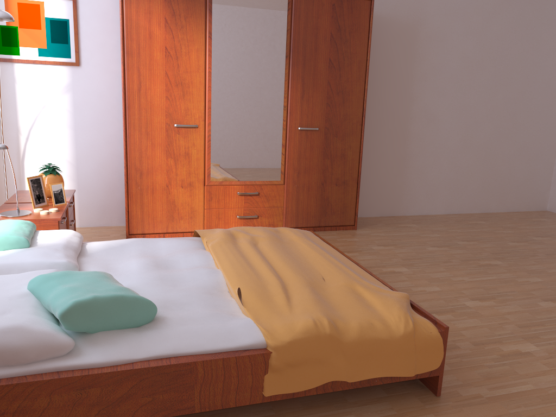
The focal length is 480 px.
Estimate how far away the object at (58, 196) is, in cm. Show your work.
Edges: (57, 184), (60, 205)
Physical size ≈ 13.3 cm
Apparent size = √((60 - 57)² + (205 - 184)²) = 21 px
Distance = focal length × physical size / apparent size = 480 × 13.3 / 21 = 304.0 cm
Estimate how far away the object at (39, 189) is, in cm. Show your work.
Edges: (34, 176), (40, 207)
Physical size ≈ 19.3 cm
Apparent size = √((40 - 34)² + (207 - 176)²) = 32 px
Distance = focal length × physical size / apparent size = 480 × 19.3 / 32 = 289.5 cm
